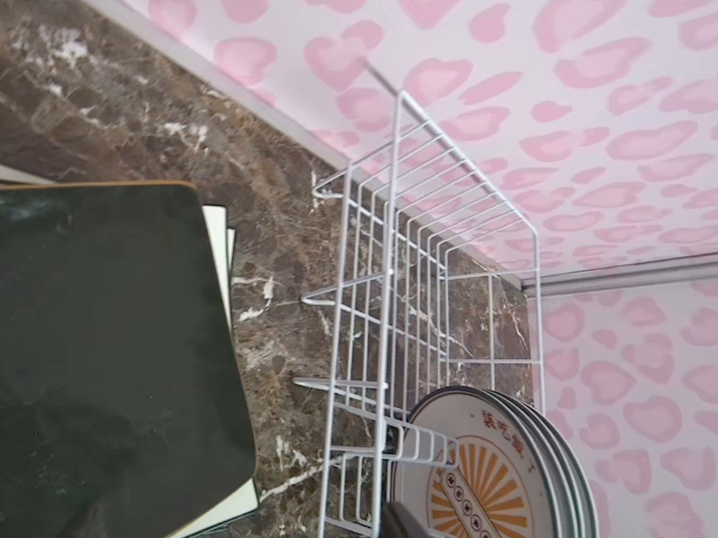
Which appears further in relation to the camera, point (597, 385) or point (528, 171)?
point (597, 385)

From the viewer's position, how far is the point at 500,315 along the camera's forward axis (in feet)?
2.81

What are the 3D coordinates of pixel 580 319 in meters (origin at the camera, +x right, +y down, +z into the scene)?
(0.400, 0.093, 0.994)

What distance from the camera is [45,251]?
0.21 meters

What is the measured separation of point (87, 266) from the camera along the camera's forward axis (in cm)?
22.7

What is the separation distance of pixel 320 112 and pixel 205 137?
0.16 m

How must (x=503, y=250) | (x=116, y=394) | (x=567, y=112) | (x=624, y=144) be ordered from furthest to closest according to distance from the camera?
(x=503, y=250) > (x=624, y=144) > (x=567, y=112) > (x=116, y=394)

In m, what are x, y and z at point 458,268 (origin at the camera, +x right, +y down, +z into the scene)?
(0.139, 0.000, 0.747)

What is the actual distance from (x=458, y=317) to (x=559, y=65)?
0.36 m

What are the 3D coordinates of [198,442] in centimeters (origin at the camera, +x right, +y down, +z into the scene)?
(-10.6, 10.8, 27.4)

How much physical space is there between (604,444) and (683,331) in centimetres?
22.0

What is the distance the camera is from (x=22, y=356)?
0.19 meters

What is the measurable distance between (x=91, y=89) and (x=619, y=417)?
0.97 meters

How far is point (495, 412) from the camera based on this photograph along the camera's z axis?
0.43m

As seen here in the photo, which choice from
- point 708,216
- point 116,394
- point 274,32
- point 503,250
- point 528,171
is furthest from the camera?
point 503,250

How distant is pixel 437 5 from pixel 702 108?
0.31 metres

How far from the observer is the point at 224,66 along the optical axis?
0.40 m

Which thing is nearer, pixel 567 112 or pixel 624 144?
pixel 567 112

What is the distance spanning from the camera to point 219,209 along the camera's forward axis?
32.5cm

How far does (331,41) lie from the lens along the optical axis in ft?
1.32

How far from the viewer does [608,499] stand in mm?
903

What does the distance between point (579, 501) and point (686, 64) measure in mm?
361
